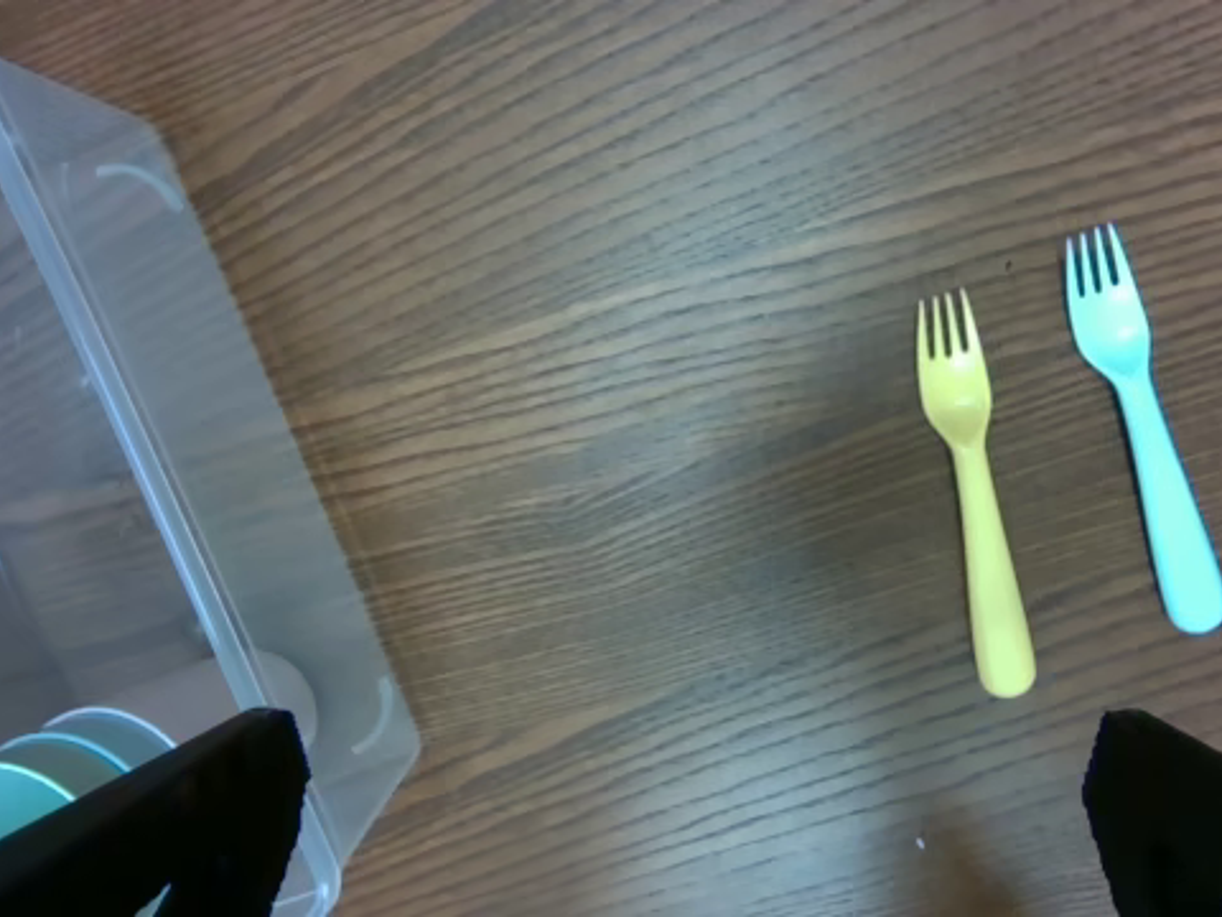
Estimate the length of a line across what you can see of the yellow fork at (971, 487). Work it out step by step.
Actual size ≈ 15.7 cm
Edges: (940, 300), (1006, 697)
Size in pixels = √((1006 - 940)² + (697 - 300)²) = 402 px
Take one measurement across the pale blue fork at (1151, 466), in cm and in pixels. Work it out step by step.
Actual size ≈ 15.8 cm
Edges: (1082, 232), (1200, 633)
Size in pixels = √((1200 - 1082)² + (633 - 232)²) = 418 px
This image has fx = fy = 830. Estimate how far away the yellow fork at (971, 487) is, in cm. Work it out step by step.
Depth = focal length × actual size / size in pixels = 830 × 15.7 / 402 = 32.4 cm
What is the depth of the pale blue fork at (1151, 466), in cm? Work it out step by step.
Depth = focal length × actual size / size in pixels = 830 × 15.8 / 418 = 31.4 cm
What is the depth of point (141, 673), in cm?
37.9
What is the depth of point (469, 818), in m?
0.370
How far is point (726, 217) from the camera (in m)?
0.317
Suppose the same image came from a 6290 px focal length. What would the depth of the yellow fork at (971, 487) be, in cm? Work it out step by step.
Depth = focal length × actual size / size in pixels = 6290 × 15.7 / 402 = 245.7 cm
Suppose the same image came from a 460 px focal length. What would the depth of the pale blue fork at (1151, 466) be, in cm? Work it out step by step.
Depth = focal length × actual size / size in pixels = 460 × 15.8 / 418 = 17.4 cm
